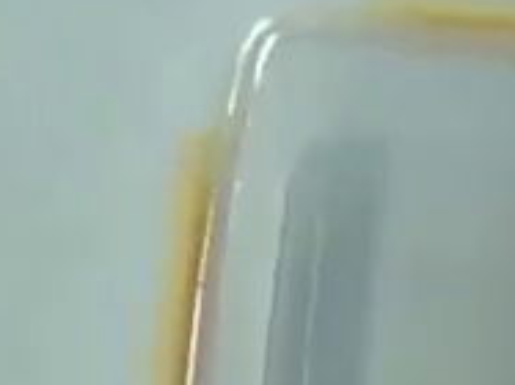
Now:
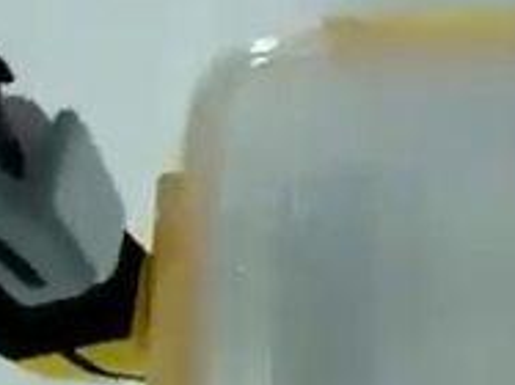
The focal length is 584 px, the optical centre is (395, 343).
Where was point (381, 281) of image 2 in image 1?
[391, 264]
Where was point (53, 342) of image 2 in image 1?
moved
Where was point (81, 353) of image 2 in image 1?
moved
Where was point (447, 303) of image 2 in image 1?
[455, 291]
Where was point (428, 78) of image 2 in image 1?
[451, 70]
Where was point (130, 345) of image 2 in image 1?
moved
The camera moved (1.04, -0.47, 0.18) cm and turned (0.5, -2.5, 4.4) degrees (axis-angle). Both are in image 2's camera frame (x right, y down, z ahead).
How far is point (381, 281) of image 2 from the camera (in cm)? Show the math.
In image 1: (391, 264)
Lens distortion: small
With the camera's turn undone = (391, 264) rotated by (-0.5, 2.5, -4.4) degrees = (411, 269)
Disparity in x = 411 - 381 = 30 px
Pixels from centre = 411 - 395 = 16 px
Depth = (focal length * move right - pixels from centre * move ahead) / disparity = (584 * 1.04 - 16 * 0.18) / 30 = (607.36 - 2.88) / 30 = 604.48 / 30 = 20.1 cm
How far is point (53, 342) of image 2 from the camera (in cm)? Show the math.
In image 1: it moved, so can't triangulate
Depth by eye: about 12.7 cm
